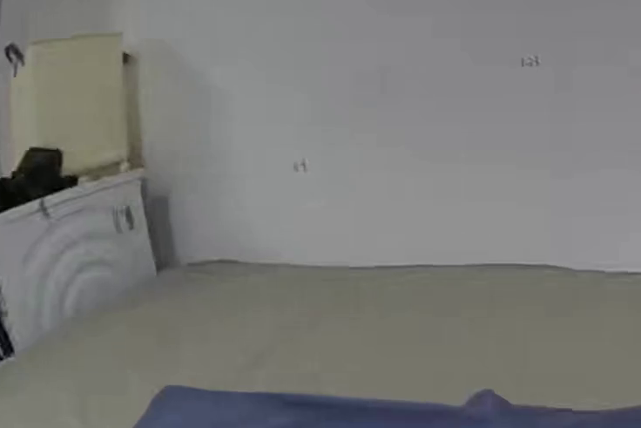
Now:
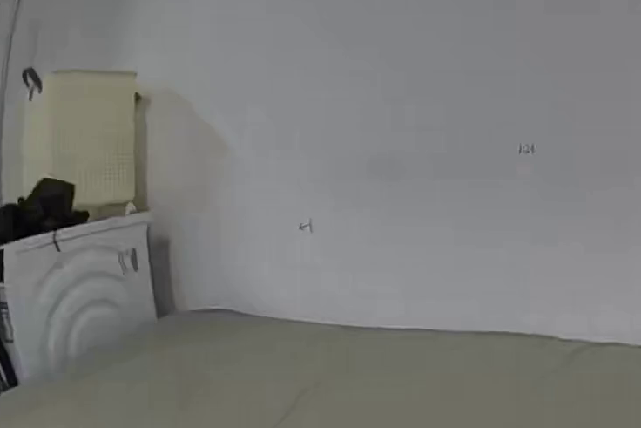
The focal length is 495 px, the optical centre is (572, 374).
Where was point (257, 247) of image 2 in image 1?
[253, 191]
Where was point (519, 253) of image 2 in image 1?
[528, 176]
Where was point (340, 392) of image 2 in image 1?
[320, 335]
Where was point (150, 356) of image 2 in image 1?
[138, 313]
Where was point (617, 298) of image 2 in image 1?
[638, 223]
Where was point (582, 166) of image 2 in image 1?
[593, 78]
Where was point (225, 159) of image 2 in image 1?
[216, 105]
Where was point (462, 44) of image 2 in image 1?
out of view
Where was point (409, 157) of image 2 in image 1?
[404, 81]
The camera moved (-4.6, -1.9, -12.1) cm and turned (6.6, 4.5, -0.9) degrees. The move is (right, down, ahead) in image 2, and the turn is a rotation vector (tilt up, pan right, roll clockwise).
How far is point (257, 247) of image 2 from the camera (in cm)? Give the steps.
Match in image 1: (253, 191)
Lens distortion: too large to triangulate
Estimated depth ≈ 126.5 cm
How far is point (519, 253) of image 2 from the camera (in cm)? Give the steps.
Match in image 1: (528, 176)
Lens distortion: too large to triangulate
Estimated depth ≈ 121.5 cm
